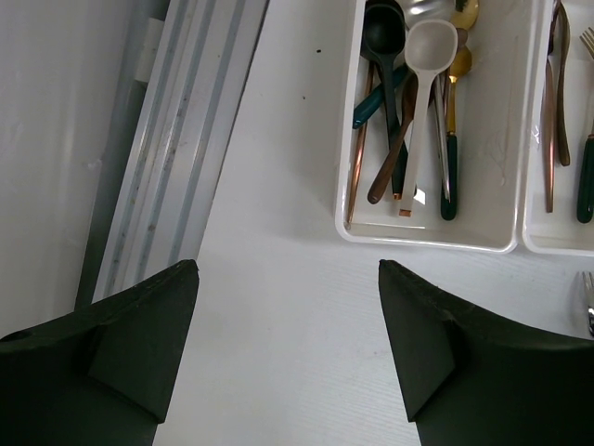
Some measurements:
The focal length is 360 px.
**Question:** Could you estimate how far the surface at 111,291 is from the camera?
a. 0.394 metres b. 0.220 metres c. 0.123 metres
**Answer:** a

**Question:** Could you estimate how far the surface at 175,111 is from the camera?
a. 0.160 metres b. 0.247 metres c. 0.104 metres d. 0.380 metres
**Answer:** d

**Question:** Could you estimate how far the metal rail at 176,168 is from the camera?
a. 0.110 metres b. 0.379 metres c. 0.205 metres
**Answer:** b

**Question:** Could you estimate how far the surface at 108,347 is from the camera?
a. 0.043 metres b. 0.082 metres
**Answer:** b

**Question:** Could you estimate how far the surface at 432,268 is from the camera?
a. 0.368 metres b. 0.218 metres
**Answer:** a

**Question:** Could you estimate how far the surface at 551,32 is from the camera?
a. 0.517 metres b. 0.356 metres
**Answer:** b

